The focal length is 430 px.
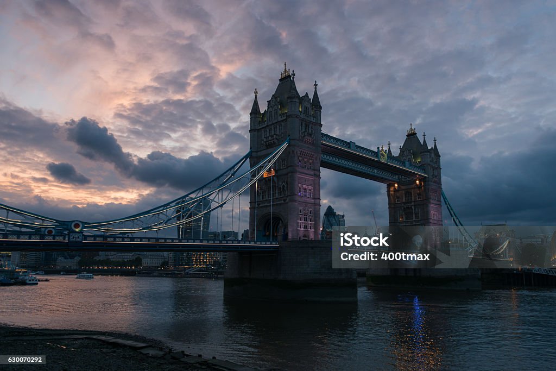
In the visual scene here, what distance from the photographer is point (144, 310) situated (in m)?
48.6

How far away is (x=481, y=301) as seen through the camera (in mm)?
61188

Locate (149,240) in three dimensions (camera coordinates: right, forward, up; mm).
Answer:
(-13562, 44781, -5768)

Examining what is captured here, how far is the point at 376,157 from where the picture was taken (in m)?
76.6

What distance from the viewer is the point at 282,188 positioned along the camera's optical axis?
61188mm

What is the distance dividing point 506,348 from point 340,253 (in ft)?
84.2

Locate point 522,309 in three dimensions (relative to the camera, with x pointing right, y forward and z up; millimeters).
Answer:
(28957, 50406, -14719)

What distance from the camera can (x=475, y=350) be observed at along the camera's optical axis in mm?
28703

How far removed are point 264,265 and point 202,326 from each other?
19354 mm

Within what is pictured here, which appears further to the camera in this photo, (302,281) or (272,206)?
(272,206)

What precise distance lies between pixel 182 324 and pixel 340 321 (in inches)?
571

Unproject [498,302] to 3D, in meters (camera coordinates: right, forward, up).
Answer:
(30.99, 59.78, -16.39)

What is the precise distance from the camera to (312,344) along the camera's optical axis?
29.8m

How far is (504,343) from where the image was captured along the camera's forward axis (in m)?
30.8

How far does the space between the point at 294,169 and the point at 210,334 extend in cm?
3078

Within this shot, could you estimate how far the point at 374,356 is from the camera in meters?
26.8

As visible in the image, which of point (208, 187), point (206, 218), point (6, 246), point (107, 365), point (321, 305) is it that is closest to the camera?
point (107, 365)

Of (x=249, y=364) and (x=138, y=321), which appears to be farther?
(x=138, y=321)

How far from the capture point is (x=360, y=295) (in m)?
69.4

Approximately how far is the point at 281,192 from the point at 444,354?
36.8 meters

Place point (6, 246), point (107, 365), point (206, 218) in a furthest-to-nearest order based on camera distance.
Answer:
point (206, 218) → point (6, 246) → point (107, 365)

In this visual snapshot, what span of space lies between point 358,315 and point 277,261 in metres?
13.8

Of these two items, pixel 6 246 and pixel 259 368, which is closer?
pixel 259 368
